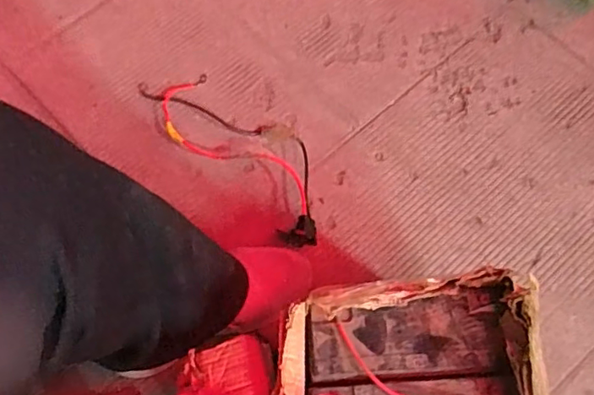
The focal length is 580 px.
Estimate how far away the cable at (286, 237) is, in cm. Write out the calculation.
Opposite edges: (143, 88), (312, 246)
Physical span: about 28.8 cm
Span in pixels = sqrt((312 - 143)^2 + (246 - 88)^2) = 231 px
Depth = focal length * physical span / span in pixels = 580 * 28.8 / 231 = 72.3 cm
